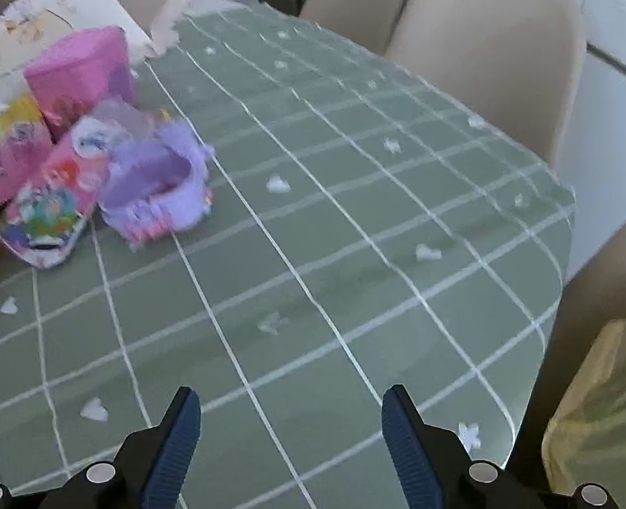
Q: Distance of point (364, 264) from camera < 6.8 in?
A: No
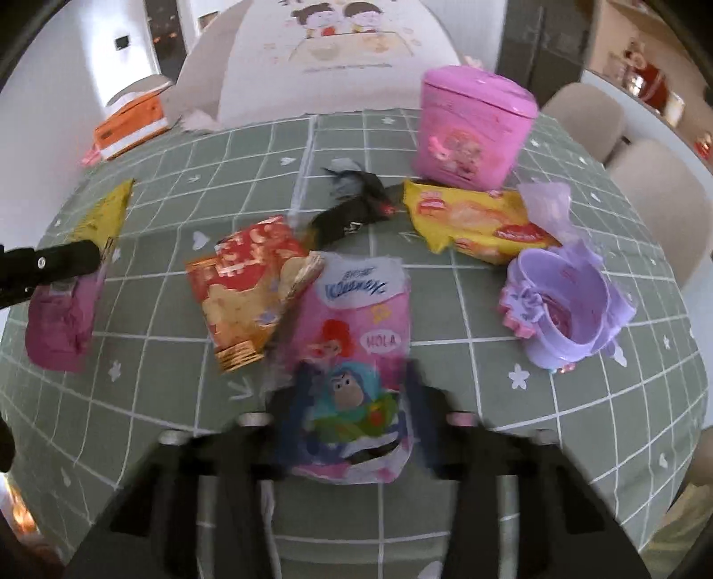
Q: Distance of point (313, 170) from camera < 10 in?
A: Yes
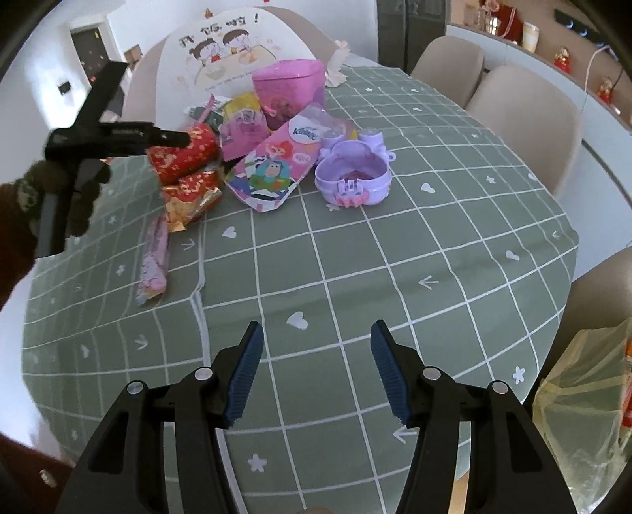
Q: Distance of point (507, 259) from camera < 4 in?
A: No
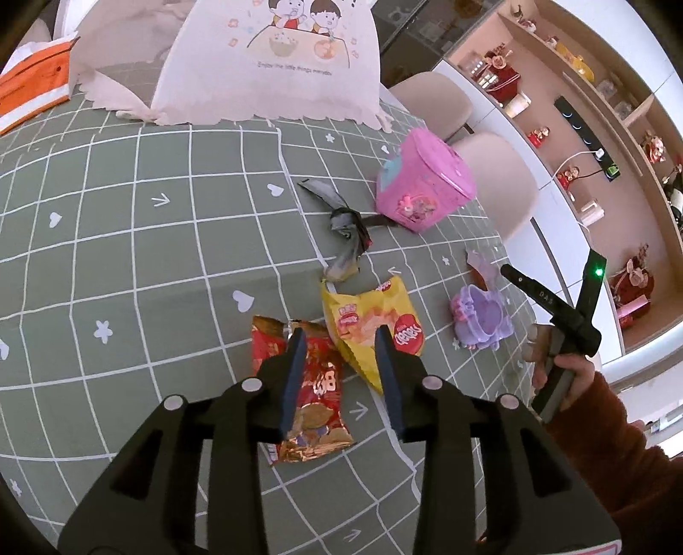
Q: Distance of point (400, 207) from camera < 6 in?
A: No
